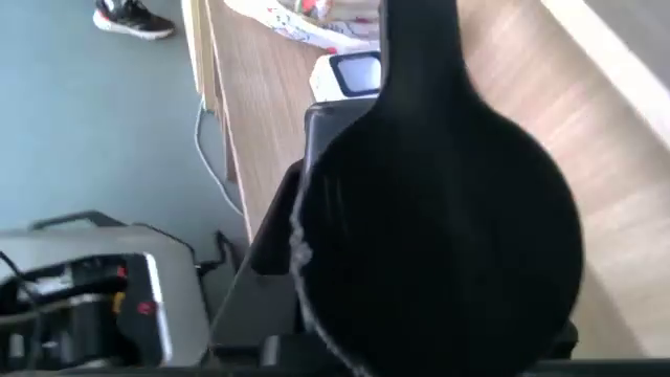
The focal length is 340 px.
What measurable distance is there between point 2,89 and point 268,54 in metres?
1.187

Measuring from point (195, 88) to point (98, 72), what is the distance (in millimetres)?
352

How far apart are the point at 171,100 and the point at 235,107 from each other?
1011 millimetres

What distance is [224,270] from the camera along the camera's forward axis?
1056 millimetres

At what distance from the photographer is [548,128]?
552 mm

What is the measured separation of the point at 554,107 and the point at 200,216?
3.321 feet

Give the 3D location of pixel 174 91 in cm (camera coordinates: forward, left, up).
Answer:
(136.6, 64.7, 37.9)

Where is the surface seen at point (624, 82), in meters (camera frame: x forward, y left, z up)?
(0.306, -0.260, 0.093)

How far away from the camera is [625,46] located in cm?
30.5

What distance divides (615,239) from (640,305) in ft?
0.293

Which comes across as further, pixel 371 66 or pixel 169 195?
pixel 169 195

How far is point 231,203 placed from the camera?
46.51 inches

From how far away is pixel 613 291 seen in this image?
483mm

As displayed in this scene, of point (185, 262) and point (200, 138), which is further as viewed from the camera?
point (200, 138)

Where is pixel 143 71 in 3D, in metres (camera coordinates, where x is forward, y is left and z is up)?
(1.375, 0.776, 0.463)

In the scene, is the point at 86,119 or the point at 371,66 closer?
the point at 371,66

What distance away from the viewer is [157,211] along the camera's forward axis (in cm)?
110.0

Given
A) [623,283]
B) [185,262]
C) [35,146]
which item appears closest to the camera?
[623,283]

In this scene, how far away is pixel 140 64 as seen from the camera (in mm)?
1388

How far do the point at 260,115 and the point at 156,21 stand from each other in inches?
54.84

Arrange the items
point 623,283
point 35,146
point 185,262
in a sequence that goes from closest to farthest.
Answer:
1. point 623,283
2. point 185,262
3. point 35,146

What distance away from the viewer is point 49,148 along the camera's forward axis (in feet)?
3.619

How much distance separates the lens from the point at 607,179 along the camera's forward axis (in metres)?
0.478
